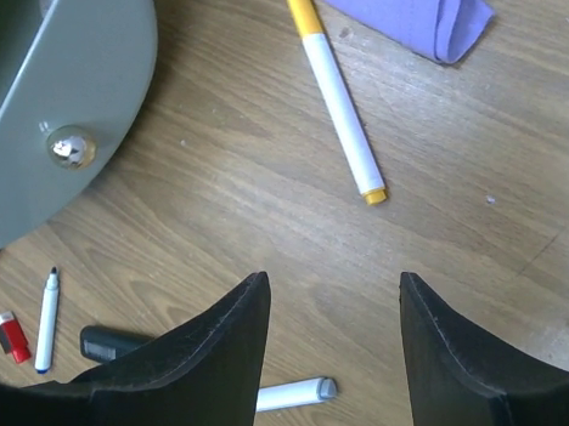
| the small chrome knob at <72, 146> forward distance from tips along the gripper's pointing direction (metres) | 0.107 |
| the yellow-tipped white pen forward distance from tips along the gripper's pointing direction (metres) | 0.129 |
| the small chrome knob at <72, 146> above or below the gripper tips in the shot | above |
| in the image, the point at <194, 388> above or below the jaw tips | below |
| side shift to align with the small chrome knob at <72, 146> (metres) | 0.138 to the left |
